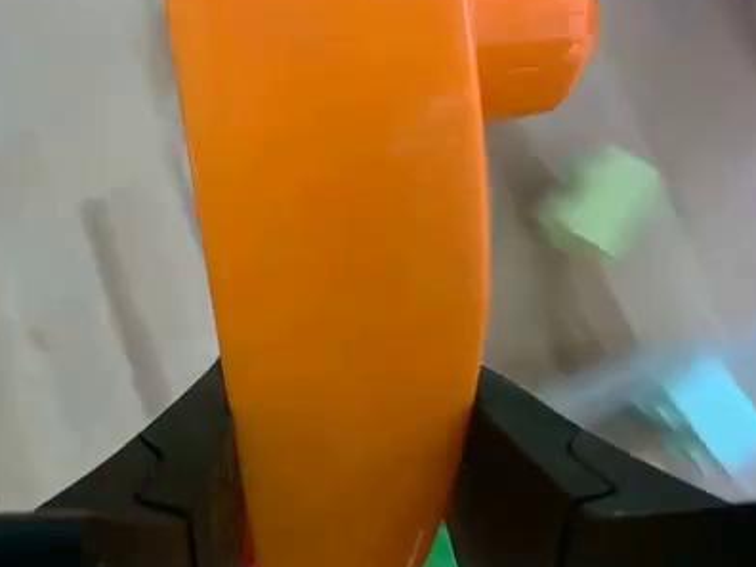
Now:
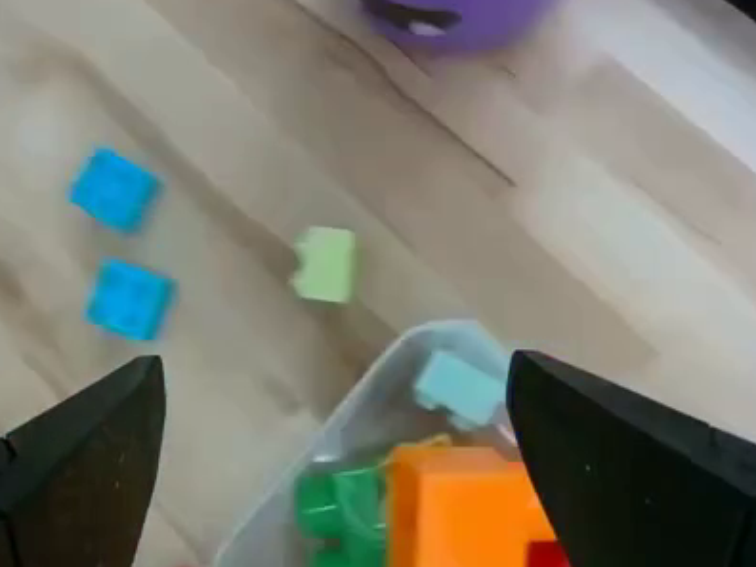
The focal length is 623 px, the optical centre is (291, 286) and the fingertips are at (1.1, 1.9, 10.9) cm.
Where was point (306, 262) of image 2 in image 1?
[587, 184]
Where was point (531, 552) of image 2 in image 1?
out of view
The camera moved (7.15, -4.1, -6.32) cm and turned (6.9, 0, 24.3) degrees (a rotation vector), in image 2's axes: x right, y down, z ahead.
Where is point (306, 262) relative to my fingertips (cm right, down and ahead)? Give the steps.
Match in image 1: (587, 184)
Lens distortion: small
With the camera's turn undone = (587, 184) rotated by (-6.9, 0, -24.3) degrees = (529, 148)
Parallax in x = 529 - 306 = 223 px
Pixels from centre = 529 - 291 = 238 px
Depth = (focal length · move right - pixels from centre · move ahead) / parallax = (623 · 7.15 - 238 · (-6.32)) / 223 = (4454.45 - (-1504.16)) / 223 = 5958.61 / 223 = 26.7 cm
Right of the camera = (x - centre x) · depth / focal length = (306 - 291) · 26.7 / 623 = 0.6 cm
Down from the camera = (y - centre y) · depth / focal length = (262 - 286) · 26.7 / 623 = -1.0 cm
From the fingertips = (right, down, depth) - fingertips = (0.6, -1.0, 26.7) - (1.1, 1.9, 10.9) = (-0.5, -2.9, 15.8) cm
Between the fingers? no
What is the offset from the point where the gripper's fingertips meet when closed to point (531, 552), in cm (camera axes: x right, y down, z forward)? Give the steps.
Match in image 1: out of view, so can't triangulate
Depth by eye ≈ 20.9 cm
Right of the camera = (x - centre x) · depth / focal length = (531 - 291) · 20.9 / 623 = 8.1 cm
Down from the camera = (y - centre y) · depth / focal length = (552 - 286) · 20.9 / 623 = 8.9 cm
From the fingertips = (right, down, depth) - fingertips = (8.1, 8.9, 20.9) - (1.1, 1.9, 10.9) = (7.0, 7.0, 10.0) cm
Between the fingers? no
